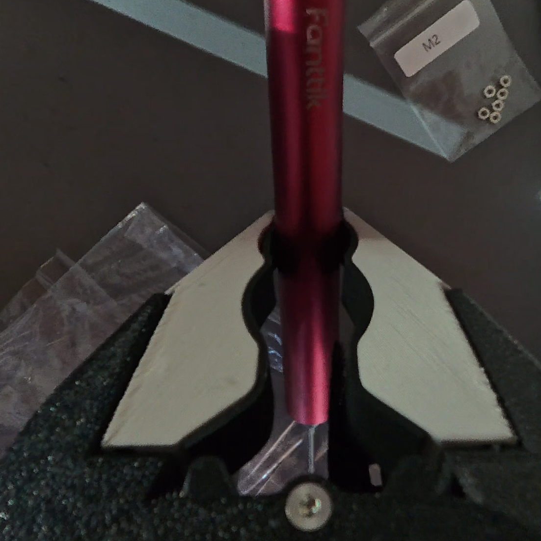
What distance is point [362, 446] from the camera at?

Looks like 7.6 cm.

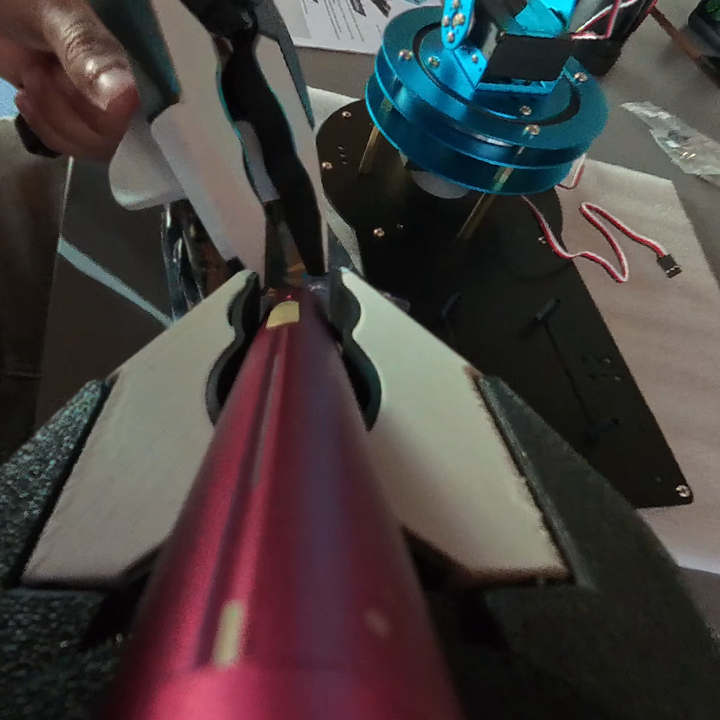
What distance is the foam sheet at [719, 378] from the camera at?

Looks like 31.2 cm.

